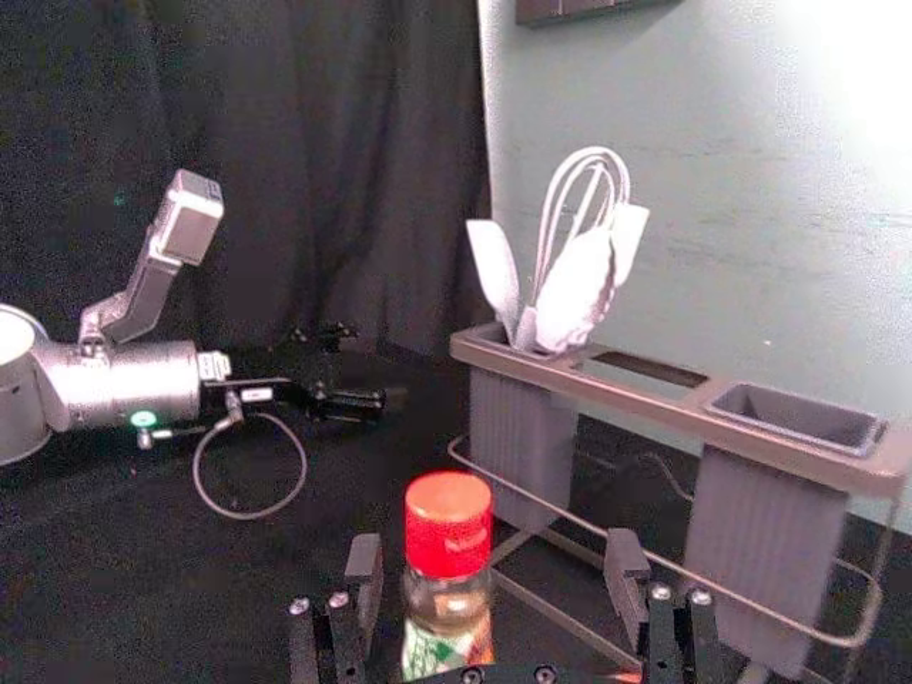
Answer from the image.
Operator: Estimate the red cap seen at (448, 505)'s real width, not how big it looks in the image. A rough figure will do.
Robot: 3 centimeters wide.
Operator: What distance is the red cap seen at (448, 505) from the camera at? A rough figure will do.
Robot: I'd estimate 18 centimeters.
